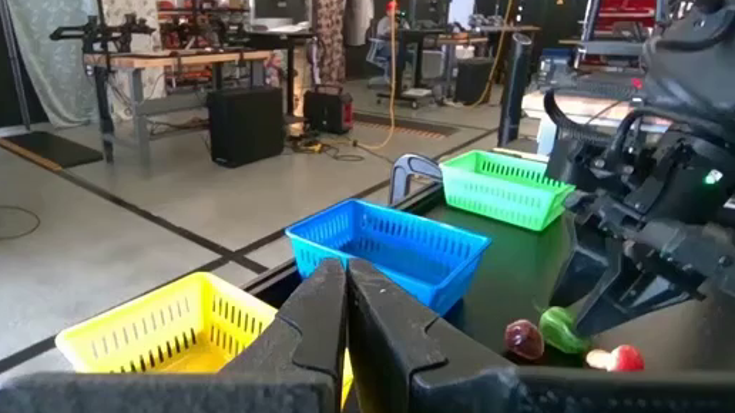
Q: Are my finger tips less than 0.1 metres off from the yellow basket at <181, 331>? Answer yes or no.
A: no
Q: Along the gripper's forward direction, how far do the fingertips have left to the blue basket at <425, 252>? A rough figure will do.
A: 0.31 metres
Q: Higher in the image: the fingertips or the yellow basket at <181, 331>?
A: the fingertips
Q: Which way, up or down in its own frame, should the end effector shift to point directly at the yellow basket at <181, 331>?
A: down
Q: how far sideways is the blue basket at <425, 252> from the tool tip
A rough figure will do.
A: right 0.11 metres
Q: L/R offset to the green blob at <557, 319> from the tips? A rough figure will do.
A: right 0.18 metres
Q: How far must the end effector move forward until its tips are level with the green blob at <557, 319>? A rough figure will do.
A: 0.21 metres
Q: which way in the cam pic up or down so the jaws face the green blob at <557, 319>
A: down
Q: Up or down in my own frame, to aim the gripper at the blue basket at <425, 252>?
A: down
